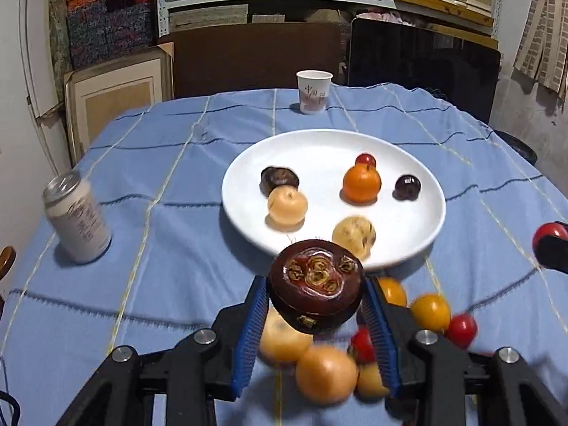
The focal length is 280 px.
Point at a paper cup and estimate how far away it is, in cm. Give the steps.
Location: (313, 90)
Opposite edges: (298, 91), (329, 91)
Apparent size = 329 - 298 = 31 px
True size ~ 6.1 cm
Distance = focal length * true size / apparent size = 280 * 6.1 / 31 = 55.1 cm
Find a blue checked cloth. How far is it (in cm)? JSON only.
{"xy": [157, 233], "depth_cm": 28.1}
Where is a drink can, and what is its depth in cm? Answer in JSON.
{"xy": [77, 216], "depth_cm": 21.0}
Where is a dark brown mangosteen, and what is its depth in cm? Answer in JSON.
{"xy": [316, 286], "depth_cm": 10.8}
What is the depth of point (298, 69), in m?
1.264
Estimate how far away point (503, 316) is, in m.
0.225
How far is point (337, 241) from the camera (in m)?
0.250
